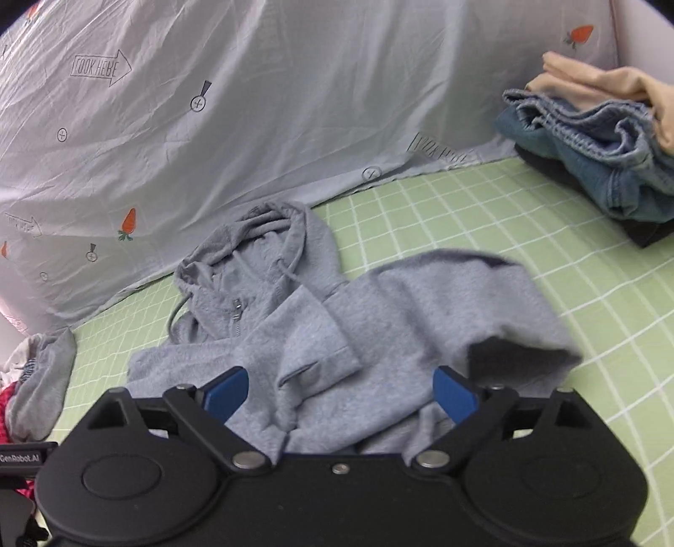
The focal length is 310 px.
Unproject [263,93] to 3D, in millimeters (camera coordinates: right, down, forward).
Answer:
(-118, -294, 385)

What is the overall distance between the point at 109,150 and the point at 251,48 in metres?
0.298

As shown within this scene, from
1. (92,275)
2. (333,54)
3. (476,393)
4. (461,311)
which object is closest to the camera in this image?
(476,393)

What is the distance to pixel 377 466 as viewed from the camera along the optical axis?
0.055 m

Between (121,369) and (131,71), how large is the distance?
0.463 metres

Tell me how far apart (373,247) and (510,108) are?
251 mm

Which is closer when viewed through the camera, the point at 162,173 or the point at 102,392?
the point at 102,392

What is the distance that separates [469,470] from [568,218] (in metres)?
0.334

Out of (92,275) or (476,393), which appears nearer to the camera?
(476,393)

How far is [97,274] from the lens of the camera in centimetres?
53.5

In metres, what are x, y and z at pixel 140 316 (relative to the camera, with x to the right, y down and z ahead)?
(-0.358, 0.043, 0.467)

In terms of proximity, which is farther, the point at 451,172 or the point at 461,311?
the point at 451,172

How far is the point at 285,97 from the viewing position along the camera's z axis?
0.395m

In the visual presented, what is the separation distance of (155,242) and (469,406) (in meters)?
0.608

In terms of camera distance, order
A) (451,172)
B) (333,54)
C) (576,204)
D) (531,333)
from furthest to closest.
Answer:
(451,172) > (333,54) > (576,204) > (531,333)

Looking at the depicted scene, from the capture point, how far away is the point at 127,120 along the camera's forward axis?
0.363 m

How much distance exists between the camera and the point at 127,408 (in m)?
0.068

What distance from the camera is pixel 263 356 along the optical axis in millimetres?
238

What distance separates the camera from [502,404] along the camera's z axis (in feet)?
0.248

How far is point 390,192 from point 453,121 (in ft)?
0.485

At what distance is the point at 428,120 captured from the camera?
39.4cm

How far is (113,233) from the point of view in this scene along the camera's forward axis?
0.488m

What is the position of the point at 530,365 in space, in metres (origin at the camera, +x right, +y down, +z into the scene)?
(0.114, 0.045, 0.163)
